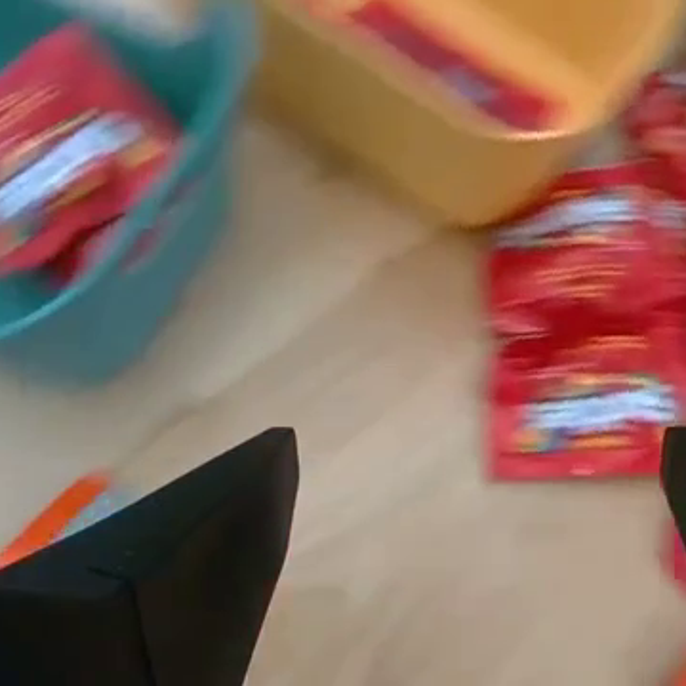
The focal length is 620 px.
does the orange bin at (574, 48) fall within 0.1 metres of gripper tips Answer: Nope
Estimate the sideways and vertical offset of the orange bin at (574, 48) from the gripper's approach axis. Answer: 0.065 metres to the right; 0.091 metres up
